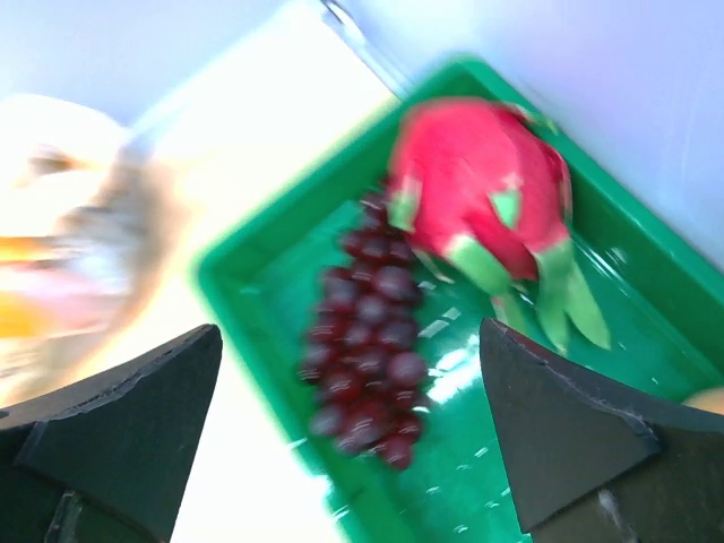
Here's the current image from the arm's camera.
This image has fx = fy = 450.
**Ranking the green tray seen at (x=632, y=243) and pixel (x=152, y=460) by distance from the camera, which comes out farther?
[A] pixel (x=152, y=460) [B] the green tray seen at (x=632, y=243)**
B

**what's the gap in depth from pixel (x=108, y=441) to pixel (x=588, y=71)
[A] 24.9 centimeters [B] 6.5 centimeters [C] 12.7 centimeters**
C

**Compare the depth of pixel (x=364, y=183) and the dragon fruit seen at (x=476, y=198). Which is farther?
[A] pixel (x=364, y=183) [B] the dragon fruit seen at (x=476, y=198)**
A

**Between pixel (x=146, y=332) and pixel (x=465, y=375), which is nearer the lens?
[A] pixel (x=146, y=332) [B] pixel (x=465, y=375)**
B

**Pixel (x=225, y=248): less than 50 centimeters from camera?
[A] Yes [B] No**
A

